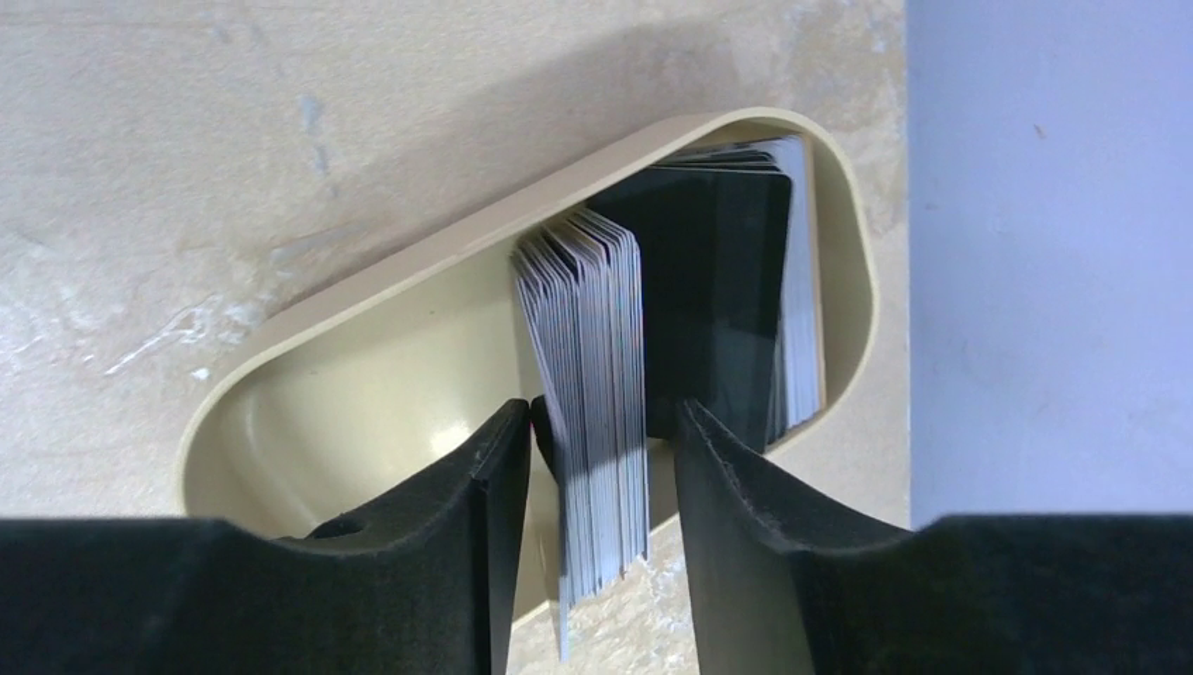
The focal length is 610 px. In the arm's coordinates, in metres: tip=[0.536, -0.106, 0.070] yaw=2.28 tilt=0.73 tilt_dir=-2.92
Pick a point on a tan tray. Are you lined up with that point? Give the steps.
Tan tray: at (366, 378)
Spot straight below the gripper: (601, 410)
Error right in the picture ≈ -0.052 m
Error up in the picture ≈ -0.001 m
Picture right, in the arm's axes = (cos(yaw), sin(yaw)) = (cos(2.28), sin(2.28)) = (-0.651, 0.759)
Picture up, in the arm's axes = (-sin(yaw), cos(yaw)) = (-0.759, -0.651)
Move = error right × picture right + error up × picture up = -0.052 × (-0.651, 0.759) + (-0.001) × (-0.759, -0.651) = (0.035, -0.039) m
Goal = tip + move = (0.536, -0.106) + (0.035, -0.039) = (0.571, -0.145) m
Distance to move = √(0.035² + (-0.039)²) = 0.052 m
Lined up (within 0.02 m)? 0.052 ≥ 0.02, so no
